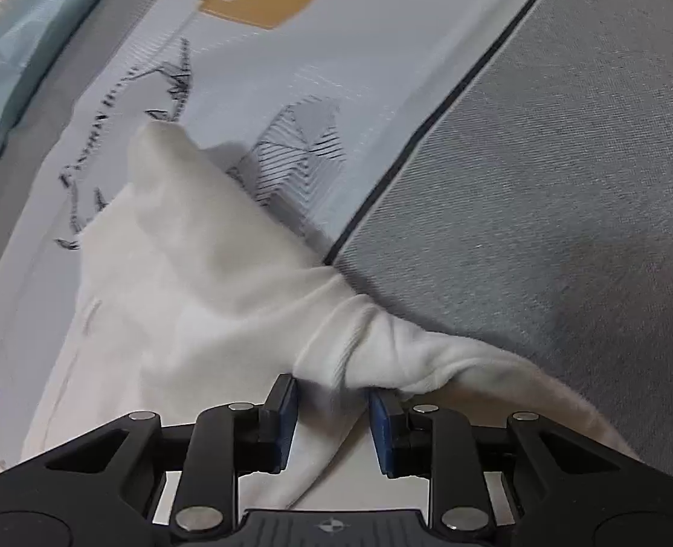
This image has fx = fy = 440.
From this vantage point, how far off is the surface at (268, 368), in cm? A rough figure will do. Approximately 15 centimetres
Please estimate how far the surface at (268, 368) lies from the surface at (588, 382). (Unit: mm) Approximately 113 millimetres
